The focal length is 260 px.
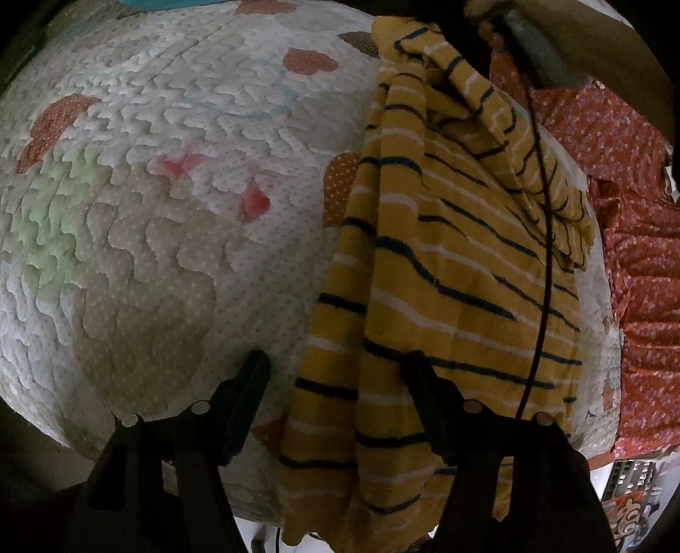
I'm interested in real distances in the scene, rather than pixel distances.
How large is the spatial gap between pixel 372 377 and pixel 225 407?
6.1 centimetres

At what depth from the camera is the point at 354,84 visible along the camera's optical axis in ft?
0.643

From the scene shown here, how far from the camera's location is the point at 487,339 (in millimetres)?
144

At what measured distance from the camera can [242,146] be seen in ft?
0.453

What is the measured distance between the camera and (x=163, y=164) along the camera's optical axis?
116 mm

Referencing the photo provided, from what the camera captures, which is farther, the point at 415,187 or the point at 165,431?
the point at 415,187

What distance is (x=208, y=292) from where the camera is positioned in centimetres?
11.2

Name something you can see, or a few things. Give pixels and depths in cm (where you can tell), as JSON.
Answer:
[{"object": "red patterned fabric", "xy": [638, 238]}, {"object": "white quilted mat", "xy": [178, 238], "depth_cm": 11.1}, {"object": "yellow striped garment", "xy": [446, 272], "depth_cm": 14.2}, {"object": "thin dark cable", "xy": [548, 238]}]

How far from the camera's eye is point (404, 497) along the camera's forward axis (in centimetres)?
9.4

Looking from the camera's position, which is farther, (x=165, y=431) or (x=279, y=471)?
(x=279, y=471)

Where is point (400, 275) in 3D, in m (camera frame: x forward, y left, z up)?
(0.115, -0.028, 0.005)

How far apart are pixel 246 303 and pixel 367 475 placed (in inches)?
3.94

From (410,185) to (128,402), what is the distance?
183 mm

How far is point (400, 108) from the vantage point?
139 mm

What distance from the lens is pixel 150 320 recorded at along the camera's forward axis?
99mm

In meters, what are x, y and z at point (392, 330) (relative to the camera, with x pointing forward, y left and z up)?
(0.110, -0.023, -0.019)

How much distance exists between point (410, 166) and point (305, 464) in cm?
16.2

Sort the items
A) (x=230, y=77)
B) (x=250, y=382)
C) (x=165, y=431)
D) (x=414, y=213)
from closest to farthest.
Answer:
(x=165, y=431)
(x=250, y=382)
(x=414, y=213)
(x=230, y=77)
